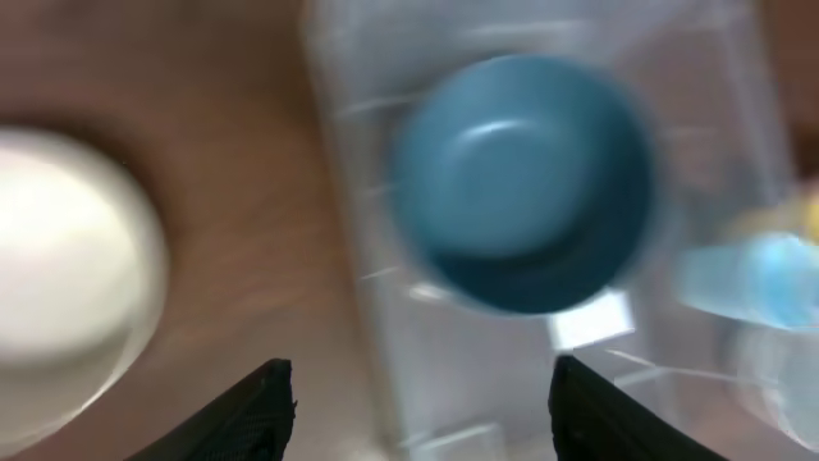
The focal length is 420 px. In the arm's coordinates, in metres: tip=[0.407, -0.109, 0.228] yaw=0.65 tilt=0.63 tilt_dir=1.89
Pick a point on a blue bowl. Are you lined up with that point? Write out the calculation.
Blue bowl: at (525, 170)
Where the gripper would land if it went straight down: (338, 313)
Gap right in the image ≈ 0.141 m
Gap up in the image ≈ 0.114 m
Image right, in the arm's axes = (cos(yaw), sin(yaw)) = (cos(0.65), sin(0.65)) = (0.796, 0.605)
Image up, in the arm's axes = (-sin(yaw), cos(yaw)) = (-0.605, 0.796)
Move = gap right · image right + gap up · image up = 0.141 · (0.796, 0.605) + 0.114 · (-0.605, 0.796) = (0.043, 0.176) m
Target = tip + move = (0.407, -0.109) + (0.043, 0.176) = (0.450, 0.067) m
Distance to move = √(0.043² + 0.176²) = 0.181 m
Lined up (within 0.02 m)? 0.181 ≥ 0.02, so no
